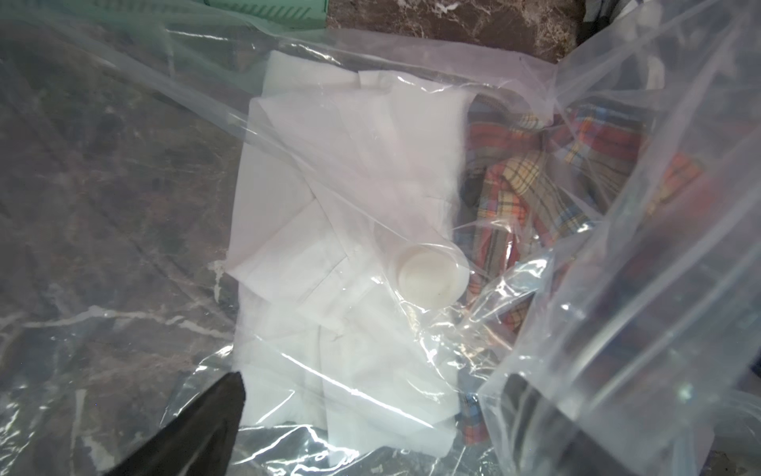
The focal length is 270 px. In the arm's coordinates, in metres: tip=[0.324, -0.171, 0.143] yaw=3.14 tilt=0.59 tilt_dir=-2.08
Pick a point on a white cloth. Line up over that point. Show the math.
White cloth: pixel (371, 129)
Where the gripper would land: (326, 311)
Error right in the image ≈ 0.037 m
Error up in the image ≈ 0.140 m
Image right, in the arm's axes = (cos(yaw), sin(yaw)) = (cos(3.14), sin(3.14)) = (-1.000, 0.002)
Image up, in the arm's axes = (-sin(yaw), cos(yaw)) = (-0.002, -1.000)
Move = error right * image right + error up * image up = 0.037 * (-1.000, 0.002) + 0.140 * (-0.002, -1.000) = (-0.037, -0.140) m
Target = tip + move = (0.324, -0.171) + (-0.037, -0.140) = (0.287, -0.311) m
Length of the move = sqrt((-0.037)^2 + (-0.140)^2) = 0.145 m
Lined up before moving (within 0.02 m)? 0.145 >= 0.02, so no
